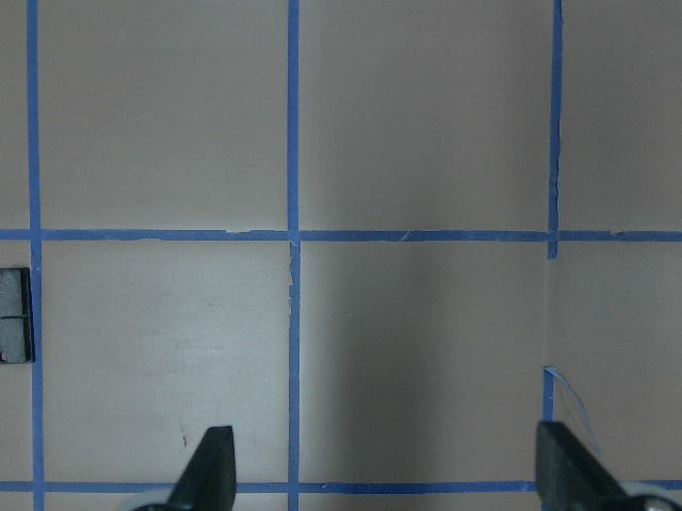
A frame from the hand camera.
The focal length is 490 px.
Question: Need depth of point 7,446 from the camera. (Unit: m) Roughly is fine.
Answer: 0.47 m

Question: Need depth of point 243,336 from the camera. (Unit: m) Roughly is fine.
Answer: 0.46 m

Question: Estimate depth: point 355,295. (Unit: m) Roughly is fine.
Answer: 0.46 m

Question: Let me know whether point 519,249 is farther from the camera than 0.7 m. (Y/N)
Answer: N

